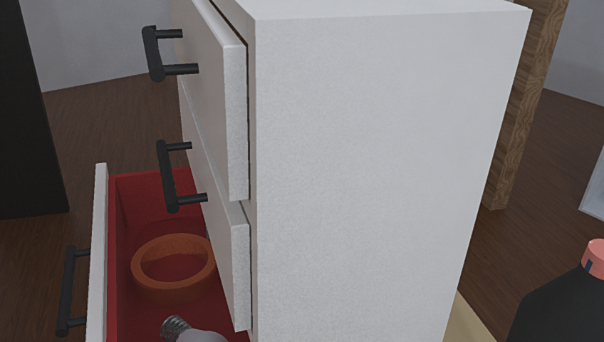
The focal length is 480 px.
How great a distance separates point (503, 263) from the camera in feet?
5.755

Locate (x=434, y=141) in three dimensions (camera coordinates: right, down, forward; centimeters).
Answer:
(8.1, -1.8, 29.4)

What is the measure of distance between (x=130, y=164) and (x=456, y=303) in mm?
1866

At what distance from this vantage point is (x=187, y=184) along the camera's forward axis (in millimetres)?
640

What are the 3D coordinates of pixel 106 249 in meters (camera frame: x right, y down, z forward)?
(-0.193, 0.078, 0.476)

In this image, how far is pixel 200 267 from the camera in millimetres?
580

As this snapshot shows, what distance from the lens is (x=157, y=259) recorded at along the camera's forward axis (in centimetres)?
58.8

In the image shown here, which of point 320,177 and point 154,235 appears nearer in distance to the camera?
point 320,177

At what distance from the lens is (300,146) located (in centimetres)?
26.5

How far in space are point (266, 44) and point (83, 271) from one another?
162.7cm

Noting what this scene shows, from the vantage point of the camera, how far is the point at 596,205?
209.7cm

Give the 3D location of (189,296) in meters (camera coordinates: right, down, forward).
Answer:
(-0.123, 0.137, 0.528)

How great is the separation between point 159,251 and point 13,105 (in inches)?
54.59

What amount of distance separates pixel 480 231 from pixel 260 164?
1828 mm

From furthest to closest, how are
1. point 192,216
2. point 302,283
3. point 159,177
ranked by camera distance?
point 192,216, point 159,177, point 302,283

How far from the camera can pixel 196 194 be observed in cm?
41.6

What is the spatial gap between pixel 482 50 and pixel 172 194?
0.269 meters

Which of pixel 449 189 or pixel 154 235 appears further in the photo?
pixel 154 235

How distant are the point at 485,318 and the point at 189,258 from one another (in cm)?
122.6

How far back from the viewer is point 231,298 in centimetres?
34.8

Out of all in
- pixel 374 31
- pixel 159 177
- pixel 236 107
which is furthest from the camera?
pixel 159 177

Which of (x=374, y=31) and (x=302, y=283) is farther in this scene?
(x=302, y=283)

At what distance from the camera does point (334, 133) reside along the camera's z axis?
0.880 ft
